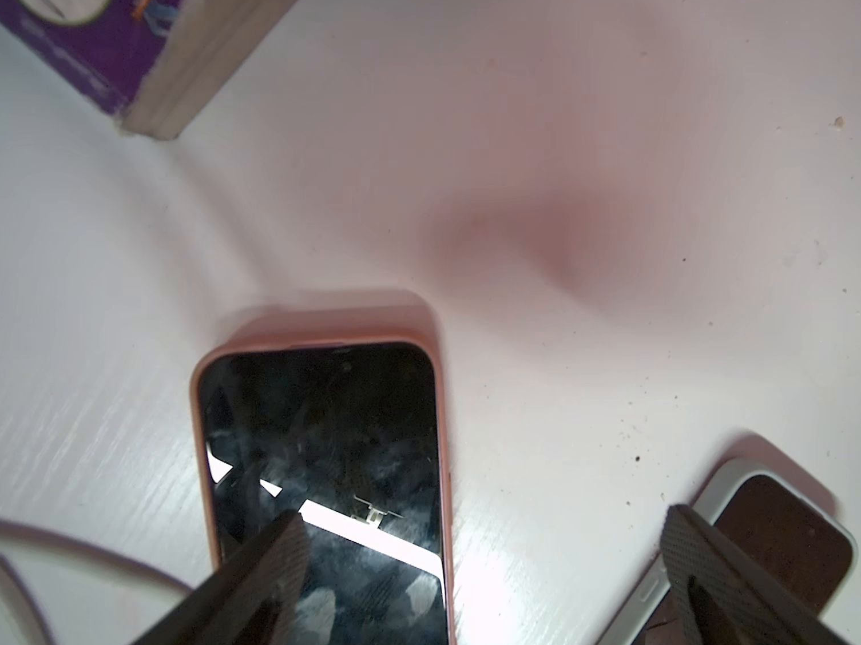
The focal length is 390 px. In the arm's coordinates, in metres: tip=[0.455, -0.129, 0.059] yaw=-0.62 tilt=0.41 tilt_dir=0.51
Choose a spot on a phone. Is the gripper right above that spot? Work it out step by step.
Phone: at (319, 417)
Spot straight below the gripper: (462, 442)
Offset right in the picture: about -0.046 m
Offset up in the picture: about 0.016 m
Picture right, in the arm's axes = (cos(yaw), sin(yaw)) = (cos(-0.62), sin(-0.62)) = (0.814, -0.581)
Picture up, in the arm's axes = (-sin(yaw), cos(yaw)) = (0.581, 0.814)
Move = offset right * picture right + offset up * picture up = -0.046 * (0.814, -0.581) + 0.016 * (0.581, 0.814) = (-0.028, 0.040) m
Target = tip + move = (0.455, -0.129) + (-0.028, 0.040) = (0.427, -0.089) m
Length of the move = sqrt((-0.028)^2 + 0.040^2) = 0.049 m
Lined up (within 0.02 m)? 0.049 >= 0.02, so no
